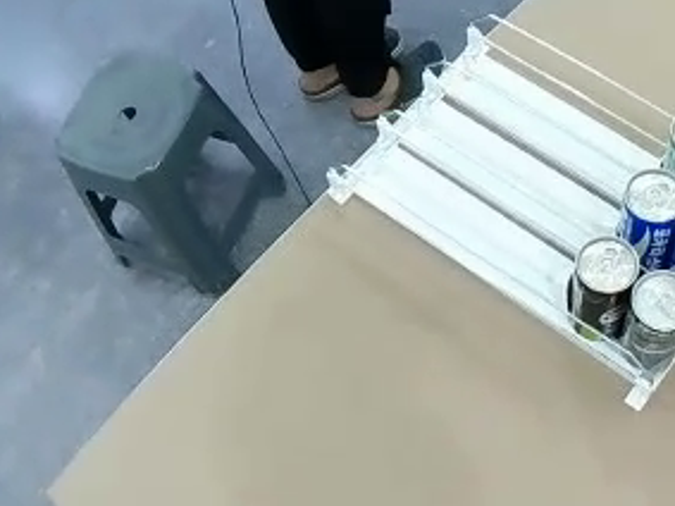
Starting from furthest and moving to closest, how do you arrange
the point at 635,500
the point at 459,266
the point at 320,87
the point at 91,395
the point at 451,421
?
the point at 320,87
the point at 91,395
the point at 459,266
the point at 451,421
the point at 635,500

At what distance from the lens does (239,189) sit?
1957mm

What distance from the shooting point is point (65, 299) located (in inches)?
77.06

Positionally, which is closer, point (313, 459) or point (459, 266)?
point (313, 459)

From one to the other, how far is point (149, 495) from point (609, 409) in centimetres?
43.9

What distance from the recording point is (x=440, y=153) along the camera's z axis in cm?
87.3

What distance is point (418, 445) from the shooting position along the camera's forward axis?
75.6cm

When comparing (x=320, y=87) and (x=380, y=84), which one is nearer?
(x=380, y=84)

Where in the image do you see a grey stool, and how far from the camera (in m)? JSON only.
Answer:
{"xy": [165, 151], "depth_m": 1.546}

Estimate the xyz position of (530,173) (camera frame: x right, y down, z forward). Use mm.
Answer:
(193, -81, 843)

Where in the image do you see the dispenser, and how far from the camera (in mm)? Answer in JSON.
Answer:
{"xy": [499, 151], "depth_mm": 861}

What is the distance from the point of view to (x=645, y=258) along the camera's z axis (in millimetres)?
713

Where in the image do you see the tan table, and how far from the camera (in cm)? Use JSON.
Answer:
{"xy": [449, 497], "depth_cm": 72.9}

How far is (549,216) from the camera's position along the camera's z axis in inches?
32.21

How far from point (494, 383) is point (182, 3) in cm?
183.0

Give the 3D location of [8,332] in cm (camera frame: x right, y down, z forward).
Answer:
(-79.4, 18.5, 195.3)

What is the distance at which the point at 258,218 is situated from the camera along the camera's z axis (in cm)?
194.5

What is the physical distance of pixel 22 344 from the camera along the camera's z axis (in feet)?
6.330

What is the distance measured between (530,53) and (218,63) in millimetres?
1396

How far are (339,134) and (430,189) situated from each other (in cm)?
117.5
